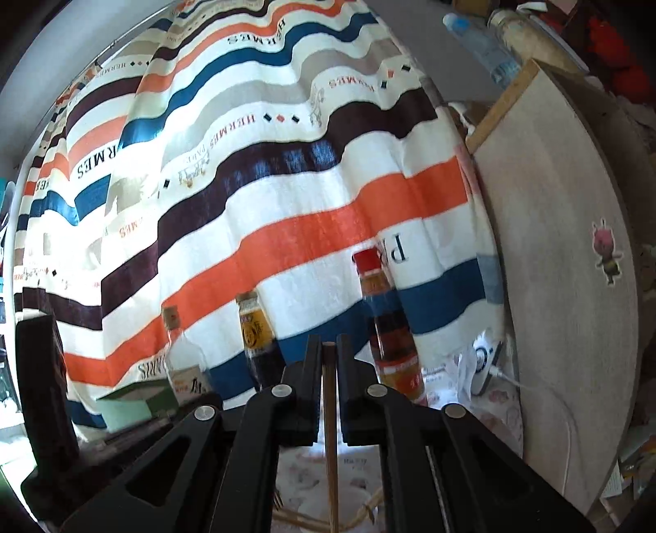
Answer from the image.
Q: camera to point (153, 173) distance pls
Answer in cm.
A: roughly 38.7cm
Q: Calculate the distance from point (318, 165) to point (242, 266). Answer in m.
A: roughly 0.198m
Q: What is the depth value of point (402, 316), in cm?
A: roughly 33.3cm
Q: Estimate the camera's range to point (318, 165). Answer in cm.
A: roughly 37.7cm
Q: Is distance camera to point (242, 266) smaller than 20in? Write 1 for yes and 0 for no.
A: 1
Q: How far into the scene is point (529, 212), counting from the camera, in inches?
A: roughly 7.6in
